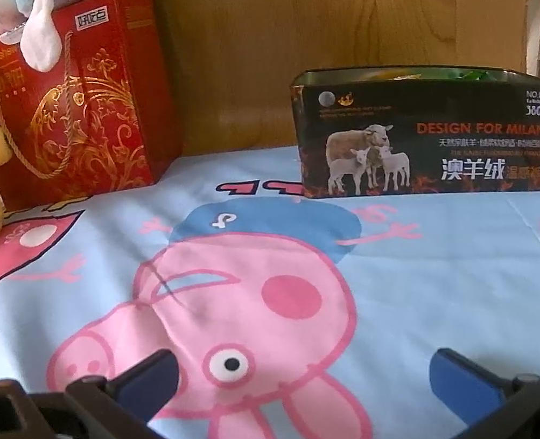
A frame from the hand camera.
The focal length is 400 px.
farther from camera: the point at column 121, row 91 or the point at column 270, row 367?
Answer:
That's the point at column 121, row 91.
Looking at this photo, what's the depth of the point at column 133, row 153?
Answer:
Close to 35.8 centimetres.
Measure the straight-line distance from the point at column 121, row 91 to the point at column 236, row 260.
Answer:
Around 20.9 centimetres.
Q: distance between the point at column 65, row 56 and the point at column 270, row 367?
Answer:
It comes to 31.7 centimetres.
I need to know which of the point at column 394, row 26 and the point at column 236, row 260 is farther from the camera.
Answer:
The point at column 394, row 26 lies farther out.
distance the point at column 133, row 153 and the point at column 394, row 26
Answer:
approx 29.2 centimetres
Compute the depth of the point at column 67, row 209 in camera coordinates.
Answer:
About 35.3 centimetres.
